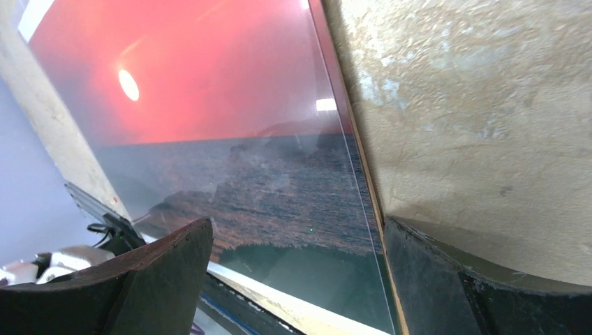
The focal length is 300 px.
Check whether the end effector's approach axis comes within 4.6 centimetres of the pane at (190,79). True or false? false
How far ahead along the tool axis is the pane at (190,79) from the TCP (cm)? 8.6 centimetres
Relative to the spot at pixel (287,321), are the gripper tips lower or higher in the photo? higher
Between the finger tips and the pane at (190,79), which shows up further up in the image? the pane at (190,79)
